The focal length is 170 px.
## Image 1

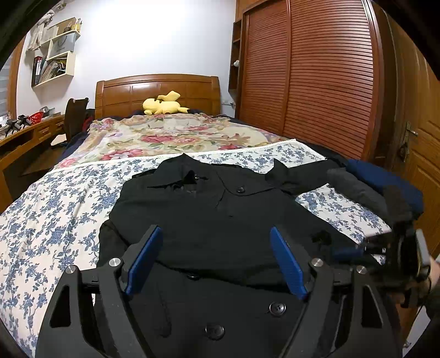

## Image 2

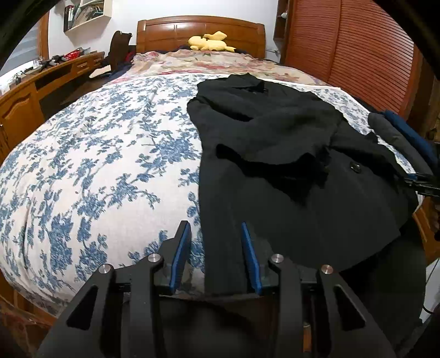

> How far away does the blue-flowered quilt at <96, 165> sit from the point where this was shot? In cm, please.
~18.0cm.
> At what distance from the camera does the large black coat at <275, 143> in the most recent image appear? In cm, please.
~19.5cm.
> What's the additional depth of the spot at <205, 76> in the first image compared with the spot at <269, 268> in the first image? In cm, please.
~149.1cm.
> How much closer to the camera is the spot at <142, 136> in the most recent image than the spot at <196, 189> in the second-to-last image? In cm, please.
22.0cm.
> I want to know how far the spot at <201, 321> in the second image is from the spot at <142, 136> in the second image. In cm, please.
~25.0cm.
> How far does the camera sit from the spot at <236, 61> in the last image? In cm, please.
~115.2cm.
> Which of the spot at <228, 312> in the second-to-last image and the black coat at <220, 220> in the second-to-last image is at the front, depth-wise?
The spot at <228, 312> in the second-to-last image.
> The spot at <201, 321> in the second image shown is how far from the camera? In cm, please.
~8.7cm.
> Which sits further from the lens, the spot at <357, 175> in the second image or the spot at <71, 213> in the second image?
The spot at <357, 175> in the second image.
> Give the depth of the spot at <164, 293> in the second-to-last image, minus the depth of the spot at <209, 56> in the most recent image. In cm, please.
-97.3cm.
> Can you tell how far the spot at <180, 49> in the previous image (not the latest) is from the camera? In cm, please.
~143.7cm.
